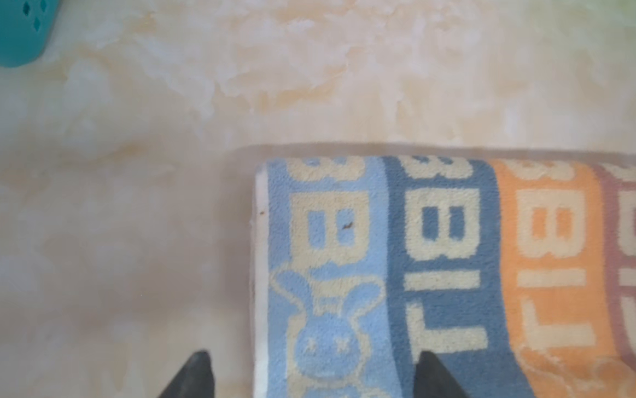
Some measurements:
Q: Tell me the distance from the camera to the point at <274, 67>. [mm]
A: 216 millimeters
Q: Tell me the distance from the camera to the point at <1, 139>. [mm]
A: 190 millimeters
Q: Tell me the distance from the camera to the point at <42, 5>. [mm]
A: 183 millimeters
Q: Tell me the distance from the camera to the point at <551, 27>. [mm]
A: 249 millimeters
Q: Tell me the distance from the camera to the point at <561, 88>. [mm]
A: 244 millimeters
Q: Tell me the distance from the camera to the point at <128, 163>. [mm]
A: 198 millimeters
